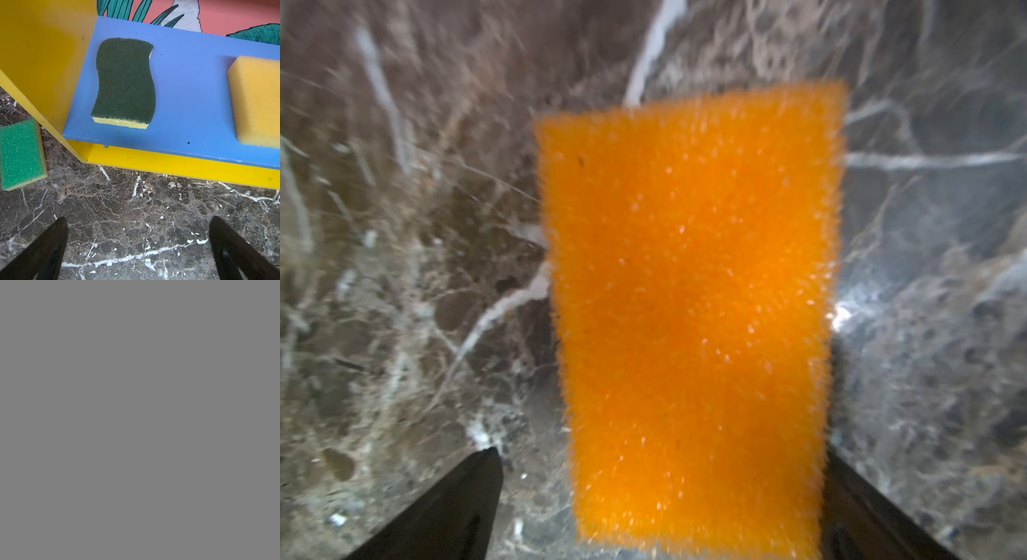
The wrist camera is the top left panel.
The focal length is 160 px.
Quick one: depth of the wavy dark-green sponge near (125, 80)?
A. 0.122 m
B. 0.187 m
B.

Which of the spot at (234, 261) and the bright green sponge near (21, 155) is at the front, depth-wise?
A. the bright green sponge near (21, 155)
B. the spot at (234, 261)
B.

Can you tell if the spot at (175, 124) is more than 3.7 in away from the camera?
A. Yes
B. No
A.

